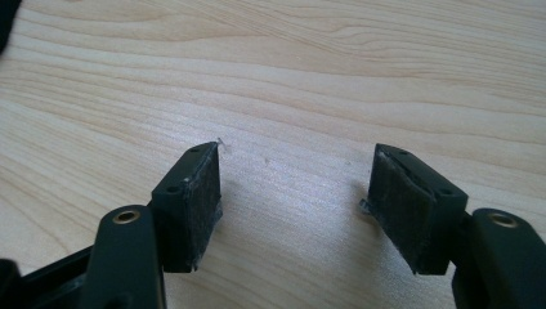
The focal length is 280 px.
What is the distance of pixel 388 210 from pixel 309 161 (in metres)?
0.04

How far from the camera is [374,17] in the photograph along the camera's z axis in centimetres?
15.9

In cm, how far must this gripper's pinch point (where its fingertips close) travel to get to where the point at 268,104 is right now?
3.7

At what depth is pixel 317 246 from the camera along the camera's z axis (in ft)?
0.32

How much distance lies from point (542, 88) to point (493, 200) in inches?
2.85

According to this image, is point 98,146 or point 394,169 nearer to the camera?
point 394,169

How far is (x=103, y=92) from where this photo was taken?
0.431ft

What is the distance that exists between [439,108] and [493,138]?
2.5 cm

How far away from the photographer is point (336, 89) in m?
0.13

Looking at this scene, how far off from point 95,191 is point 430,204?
114mm

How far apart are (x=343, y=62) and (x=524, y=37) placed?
0.338 ft

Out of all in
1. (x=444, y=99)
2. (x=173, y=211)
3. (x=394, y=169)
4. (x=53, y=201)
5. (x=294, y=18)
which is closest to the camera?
(x=173, y=211)

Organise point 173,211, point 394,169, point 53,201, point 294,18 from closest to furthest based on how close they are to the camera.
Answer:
point 173,211, point 394,169, point 53,201, point 294,18

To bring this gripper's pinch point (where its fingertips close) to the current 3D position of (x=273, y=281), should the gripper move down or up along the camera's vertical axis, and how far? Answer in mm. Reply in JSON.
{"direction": "down", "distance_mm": 34}

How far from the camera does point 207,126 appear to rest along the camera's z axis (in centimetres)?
12.2

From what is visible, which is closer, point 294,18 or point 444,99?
point 444,99

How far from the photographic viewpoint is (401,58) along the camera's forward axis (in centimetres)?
14.3

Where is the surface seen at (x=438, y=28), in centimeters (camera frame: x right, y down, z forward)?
(9.3, -7.0, 15.4)

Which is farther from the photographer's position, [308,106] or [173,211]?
[308,106]

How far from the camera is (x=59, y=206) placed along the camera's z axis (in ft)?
0.34

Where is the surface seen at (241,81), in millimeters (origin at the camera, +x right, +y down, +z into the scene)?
(-15, -35, 135)

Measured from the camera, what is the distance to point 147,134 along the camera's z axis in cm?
12.0

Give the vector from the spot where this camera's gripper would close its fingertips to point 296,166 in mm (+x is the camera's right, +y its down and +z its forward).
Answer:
(1, -4, 0)

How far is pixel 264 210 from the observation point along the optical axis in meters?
0.10

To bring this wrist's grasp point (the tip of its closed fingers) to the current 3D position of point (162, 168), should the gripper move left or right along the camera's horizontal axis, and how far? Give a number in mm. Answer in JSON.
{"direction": "left", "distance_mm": 53}

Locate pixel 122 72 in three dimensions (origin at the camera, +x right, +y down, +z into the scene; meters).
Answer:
(-0.074, -0.041, 0.138)

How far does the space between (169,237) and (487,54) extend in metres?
0.17
